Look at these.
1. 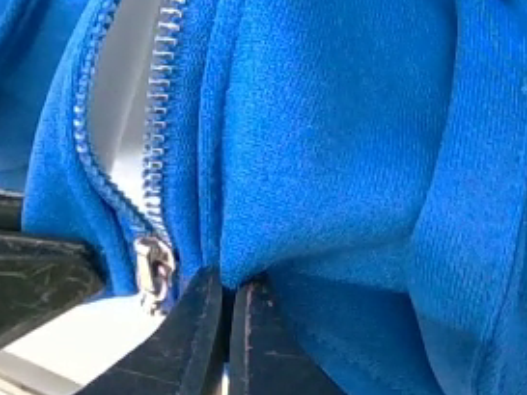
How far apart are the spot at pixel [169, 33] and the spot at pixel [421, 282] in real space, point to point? Estimated: 7 cm.
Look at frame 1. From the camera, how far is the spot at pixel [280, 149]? Its depth is about 13 cm.
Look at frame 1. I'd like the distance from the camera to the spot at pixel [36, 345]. 30 cm or so.
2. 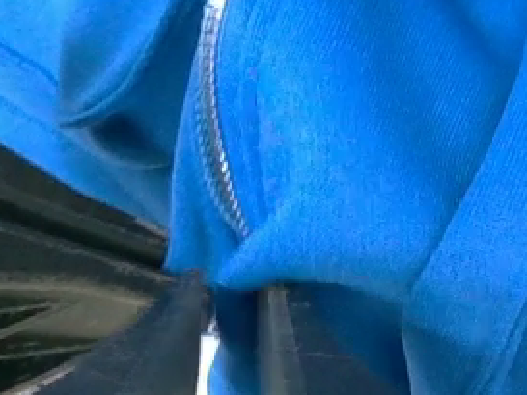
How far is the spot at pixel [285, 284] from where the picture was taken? I'd estimate 14 cm.
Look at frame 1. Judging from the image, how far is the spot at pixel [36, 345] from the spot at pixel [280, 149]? It's about 20 cm.
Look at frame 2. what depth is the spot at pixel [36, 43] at It's 25 cm away.
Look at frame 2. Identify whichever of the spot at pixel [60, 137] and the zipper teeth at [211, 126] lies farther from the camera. The spot at pixel [60, 137], by depth.
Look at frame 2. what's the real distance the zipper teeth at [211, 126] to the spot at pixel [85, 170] Straight line: 10 cm.
